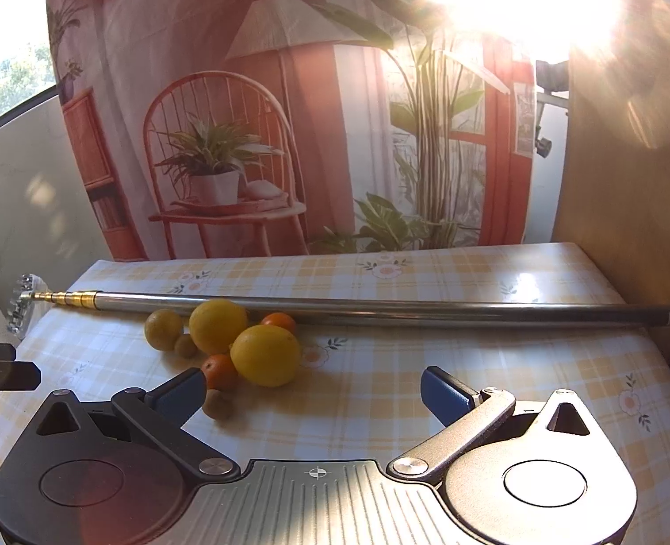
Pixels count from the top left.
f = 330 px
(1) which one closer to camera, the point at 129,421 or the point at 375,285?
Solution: Weighing the point at 129,421 against the point at 375,285 for camera distance, the nearer is the point at 129,421.
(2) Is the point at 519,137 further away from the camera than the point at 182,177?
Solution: No
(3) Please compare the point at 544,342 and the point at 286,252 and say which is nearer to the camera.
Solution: Between the point at 544,342 and the point at 286,252, the one more in the foreground is the point at 544,342.
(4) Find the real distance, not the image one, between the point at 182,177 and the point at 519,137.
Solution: From the point at 182,177 to the point at 519,137 it is 0.775 meters.
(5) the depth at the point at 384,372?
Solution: From where the picture was taken, the point at 384,372 is about 0.289 meters away.
